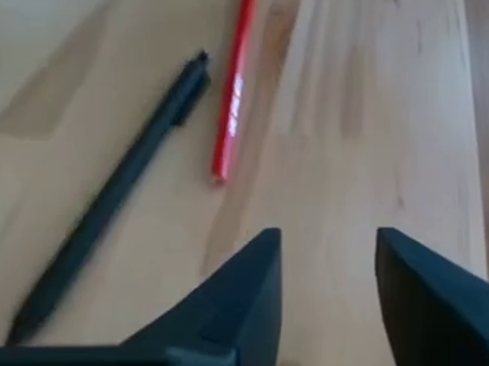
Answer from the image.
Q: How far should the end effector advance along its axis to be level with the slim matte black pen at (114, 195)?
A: Approximately 2.6 inches.
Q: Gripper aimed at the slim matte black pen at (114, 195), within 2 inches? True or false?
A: False.
